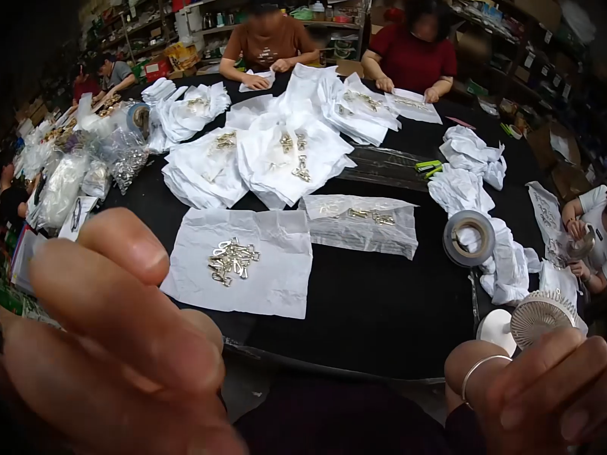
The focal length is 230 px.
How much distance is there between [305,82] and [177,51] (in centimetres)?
236.1

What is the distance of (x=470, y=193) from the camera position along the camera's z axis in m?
0.53

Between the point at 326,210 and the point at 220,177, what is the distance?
284mm

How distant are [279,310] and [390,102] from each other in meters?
0.91

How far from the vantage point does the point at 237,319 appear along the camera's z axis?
0.42 meters

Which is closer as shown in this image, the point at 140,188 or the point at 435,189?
the point at 435,189

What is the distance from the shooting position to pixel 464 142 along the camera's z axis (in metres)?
0.62

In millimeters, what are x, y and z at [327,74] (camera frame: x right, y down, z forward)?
(76, -551, 704)

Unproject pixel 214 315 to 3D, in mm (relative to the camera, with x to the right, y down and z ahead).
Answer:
(-186, 182, 434)

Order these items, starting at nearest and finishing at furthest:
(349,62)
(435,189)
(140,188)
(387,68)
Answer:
(435,189)
(140,188)
(387,68)
(349,62)

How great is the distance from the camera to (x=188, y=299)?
17.51 inches

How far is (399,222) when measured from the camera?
54.1cm

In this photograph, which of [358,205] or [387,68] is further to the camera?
[387,68]

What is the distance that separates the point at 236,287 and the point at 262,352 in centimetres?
14.3

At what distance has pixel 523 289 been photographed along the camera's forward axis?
14.88 inches

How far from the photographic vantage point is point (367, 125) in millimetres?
695

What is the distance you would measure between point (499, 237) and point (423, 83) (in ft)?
2.88

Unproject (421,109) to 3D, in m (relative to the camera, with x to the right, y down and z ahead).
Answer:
(0.510, -0.525, 0.829)

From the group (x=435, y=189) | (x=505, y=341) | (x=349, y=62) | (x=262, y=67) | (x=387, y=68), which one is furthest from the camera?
(x=349, y=62)

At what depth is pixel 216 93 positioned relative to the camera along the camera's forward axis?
0.81m

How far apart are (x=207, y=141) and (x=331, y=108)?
403mm

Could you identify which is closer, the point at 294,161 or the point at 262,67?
the point at 294,161

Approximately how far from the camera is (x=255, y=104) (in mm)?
632
